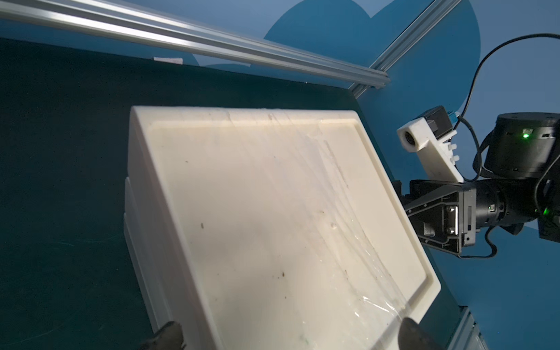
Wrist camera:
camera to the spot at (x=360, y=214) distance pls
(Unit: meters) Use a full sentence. Relative to the camera, the spot at (x=360, y=214) sits at a depth of 0.178 meters.
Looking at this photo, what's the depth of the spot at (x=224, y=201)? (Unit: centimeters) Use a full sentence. Relative to the camera, the spot at (x=224, y=201) sits at a depth of 12.3 centimeters.
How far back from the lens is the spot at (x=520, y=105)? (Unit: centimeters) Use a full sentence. In this image, the depth of the spot at (x=520, y=105) is roughly 49.5 centimeters.
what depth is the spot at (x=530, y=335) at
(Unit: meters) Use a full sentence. The range from the camera to the spot at (x=530, y=335) is 0.516 meters.
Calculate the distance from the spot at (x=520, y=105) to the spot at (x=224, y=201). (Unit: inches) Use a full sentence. distance from the spot at (x=520, y=105) to the spot at (x=224, y=201) is roughly 27.1 inches
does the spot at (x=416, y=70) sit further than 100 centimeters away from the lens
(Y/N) N.
